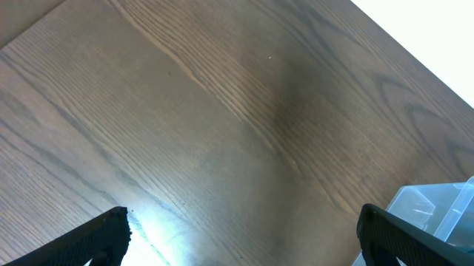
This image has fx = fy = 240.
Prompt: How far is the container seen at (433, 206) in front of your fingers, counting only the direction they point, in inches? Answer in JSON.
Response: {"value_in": 8.4}

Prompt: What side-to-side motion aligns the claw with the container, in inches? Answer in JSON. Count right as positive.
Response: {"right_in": 12.0}

